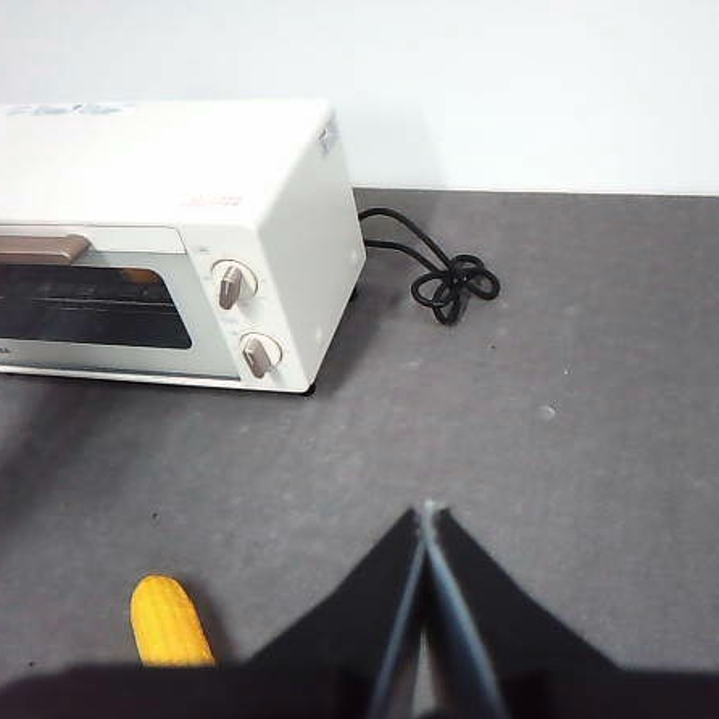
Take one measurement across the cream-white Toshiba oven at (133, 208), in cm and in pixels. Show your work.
Real size ≈ 27.0 cm
Edge pixels: (133, 103), (133, 379)
Apparent size = 379 − 103 = 276 px
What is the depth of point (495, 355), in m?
0.713
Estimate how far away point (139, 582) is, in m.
0.535
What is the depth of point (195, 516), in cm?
60.6
